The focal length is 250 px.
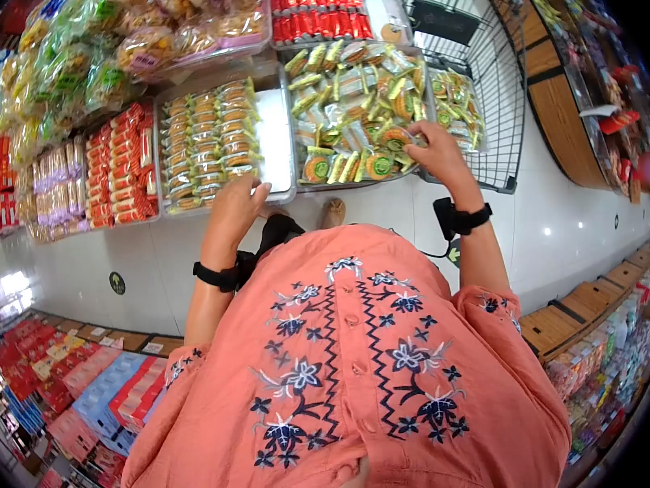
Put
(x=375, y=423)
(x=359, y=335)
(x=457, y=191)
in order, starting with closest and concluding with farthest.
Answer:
(x=375, y=423) < (x=359, y=335) < (x=457, y=191)

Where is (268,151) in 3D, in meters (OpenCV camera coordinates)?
(-0.120, -0.201, 0.509)

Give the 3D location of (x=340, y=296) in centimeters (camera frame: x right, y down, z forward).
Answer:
(1.5, 5.0, 23.4)

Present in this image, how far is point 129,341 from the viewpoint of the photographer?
1.277 m

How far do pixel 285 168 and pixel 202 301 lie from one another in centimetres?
32.1

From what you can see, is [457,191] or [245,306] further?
[457,191]

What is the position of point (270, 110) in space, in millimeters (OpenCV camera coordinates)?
(-115, -290, 481)

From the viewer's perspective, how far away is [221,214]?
1.162 feet

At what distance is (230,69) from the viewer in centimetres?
42.7

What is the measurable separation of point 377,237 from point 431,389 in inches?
9.65

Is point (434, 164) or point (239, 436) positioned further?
point (434, 164)

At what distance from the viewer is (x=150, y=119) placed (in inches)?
15.82

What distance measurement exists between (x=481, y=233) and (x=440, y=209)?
89mm

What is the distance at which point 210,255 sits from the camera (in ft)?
1.120

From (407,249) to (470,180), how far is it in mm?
147

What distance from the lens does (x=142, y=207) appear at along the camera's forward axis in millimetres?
445

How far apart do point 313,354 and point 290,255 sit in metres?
0.163

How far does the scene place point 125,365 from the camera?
1028 mm

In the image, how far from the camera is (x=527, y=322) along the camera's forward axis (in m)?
1.404

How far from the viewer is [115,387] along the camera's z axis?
839 millimetres

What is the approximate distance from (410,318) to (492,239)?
0.776 feet

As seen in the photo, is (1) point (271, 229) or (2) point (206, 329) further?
(1) point (271, 229)

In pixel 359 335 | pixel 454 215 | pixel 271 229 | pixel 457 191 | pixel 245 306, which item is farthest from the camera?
pixel 271 229
